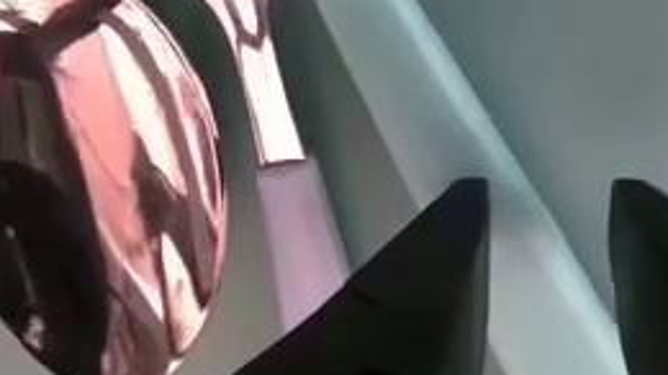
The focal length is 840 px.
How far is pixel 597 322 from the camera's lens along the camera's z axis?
4.76 inches

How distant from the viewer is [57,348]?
0.117 m

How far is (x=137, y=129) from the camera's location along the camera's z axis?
107mm

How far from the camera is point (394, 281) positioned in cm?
7.8

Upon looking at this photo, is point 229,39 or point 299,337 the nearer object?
point 299,337

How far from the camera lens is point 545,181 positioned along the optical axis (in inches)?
4.52

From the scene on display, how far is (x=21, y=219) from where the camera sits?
0.113m

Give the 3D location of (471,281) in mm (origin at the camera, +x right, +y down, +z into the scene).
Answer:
(13, 9, 78)

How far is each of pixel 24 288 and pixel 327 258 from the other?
0.038 meters

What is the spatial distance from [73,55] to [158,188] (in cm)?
1.9

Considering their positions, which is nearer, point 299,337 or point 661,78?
point 299,337

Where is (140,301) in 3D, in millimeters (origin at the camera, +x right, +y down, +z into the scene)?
(-24, 14, 114)

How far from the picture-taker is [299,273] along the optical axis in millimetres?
121

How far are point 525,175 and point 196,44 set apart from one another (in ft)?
0.154

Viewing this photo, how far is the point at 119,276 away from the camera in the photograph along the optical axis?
0.372 ft

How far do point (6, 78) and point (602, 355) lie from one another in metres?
0.088
